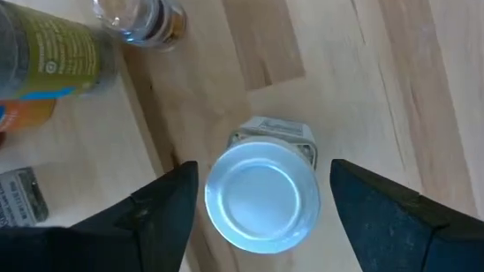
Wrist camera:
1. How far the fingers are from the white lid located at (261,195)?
~0.9 cm
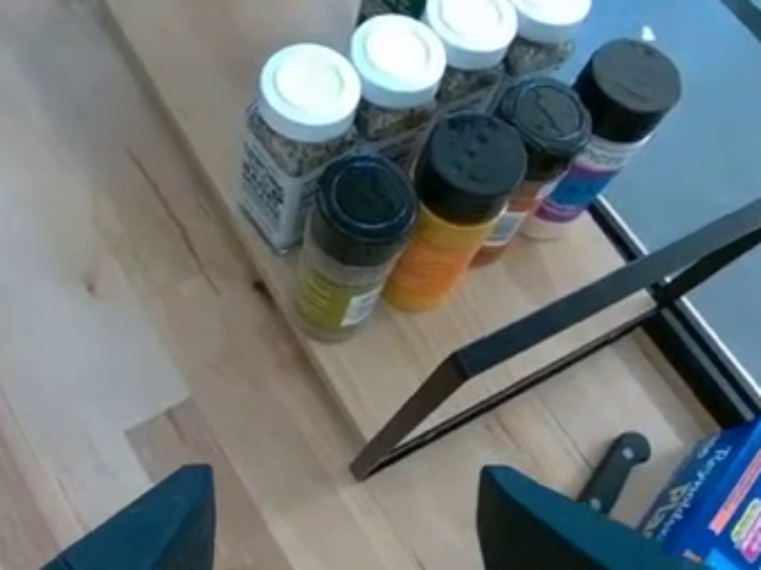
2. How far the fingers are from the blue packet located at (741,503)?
~35.4 cm
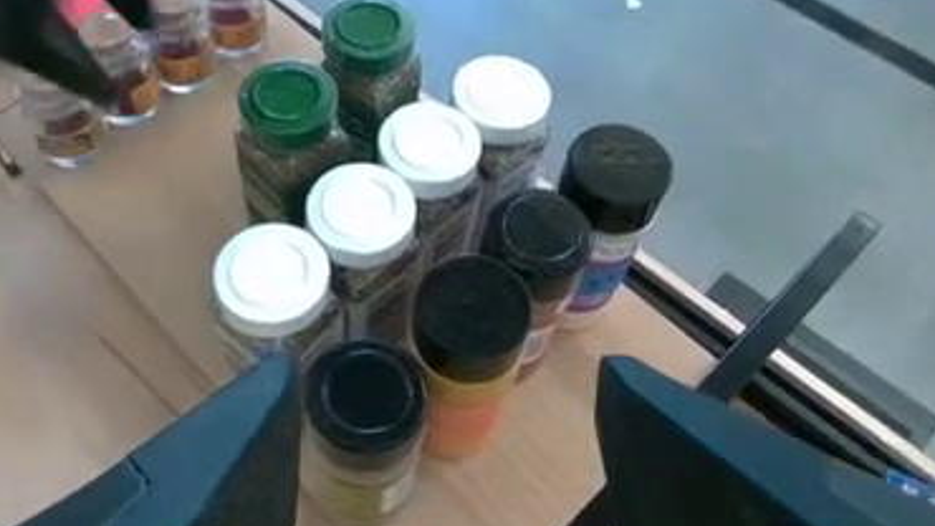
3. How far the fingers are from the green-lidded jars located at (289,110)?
~26.9 cm
